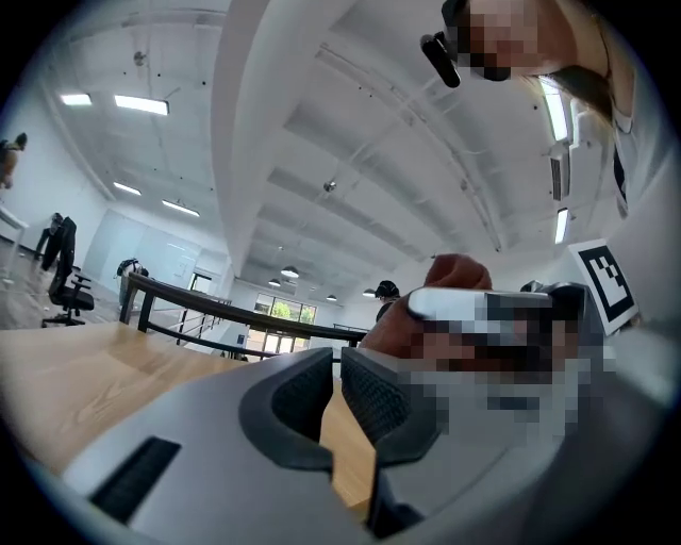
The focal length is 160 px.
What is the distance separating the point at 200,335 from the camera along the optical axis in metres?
2.68

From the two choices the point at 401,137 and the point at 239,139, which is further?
the point at 401,137

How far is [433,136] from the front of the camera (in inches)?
68.31

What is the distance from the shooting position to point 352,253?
5.51 meters

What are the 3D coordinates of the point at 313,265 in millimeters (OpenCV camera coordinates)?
(-1109, -235, 6886)

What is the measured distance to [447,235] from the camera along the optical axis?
3901 mm

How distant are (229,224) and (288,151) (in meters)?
1.74

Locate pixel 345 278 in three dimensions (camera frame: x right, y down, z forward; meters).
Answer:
(0.287, 0.340, 7.405)

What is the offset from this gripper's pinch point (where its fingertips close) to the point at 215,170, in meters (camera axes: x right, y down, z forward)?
(-1.314, -1.115, 1.182)

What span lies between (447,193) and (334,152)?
2.29 metres

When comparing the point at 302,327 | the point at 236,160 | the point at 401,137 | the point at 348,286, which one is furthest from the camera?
the point at 348,286

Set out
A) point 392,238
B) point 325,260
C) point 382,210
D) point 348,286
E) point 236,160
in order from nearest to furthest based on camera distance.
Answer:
point 236,160 < point 382,210 < point 392,238 < point 325,260 < point 348,286

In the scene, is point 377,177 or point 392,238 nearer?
point 377,177

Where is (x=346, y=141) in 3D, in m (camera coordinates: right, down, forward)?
(0.119, -2.114, 2.201)

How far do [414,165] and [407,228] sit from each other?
193.5 cm

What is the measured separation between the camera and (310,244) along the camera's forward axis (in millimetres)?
5461

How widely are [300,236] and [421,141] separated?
13.839 feet

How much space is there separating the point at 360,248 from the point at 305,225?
1941 mm

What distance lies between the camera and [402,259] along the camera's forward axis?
5447 mm

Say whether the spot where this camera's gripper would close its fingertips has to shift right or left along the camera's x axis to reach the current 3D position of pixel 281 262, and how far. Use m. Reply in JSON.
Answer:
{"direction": "left", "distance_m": 2.663}

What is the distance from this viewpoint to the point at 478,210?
106.70 inches

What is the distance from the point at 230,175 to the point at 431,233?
178.34 inches

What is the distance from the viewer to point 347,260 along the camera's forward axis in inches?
237.14

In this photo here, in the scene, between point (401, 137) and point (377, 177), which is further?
point (377, 177)

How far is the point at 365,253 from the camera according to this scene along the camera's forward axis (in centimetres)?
557.9

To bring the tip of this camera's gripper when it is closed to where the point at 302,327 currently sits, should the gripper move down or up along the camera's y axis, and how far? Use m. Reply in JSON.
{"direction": "down", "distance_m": 0.325}

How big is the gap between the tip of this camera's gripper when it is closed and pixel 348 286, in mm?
7909
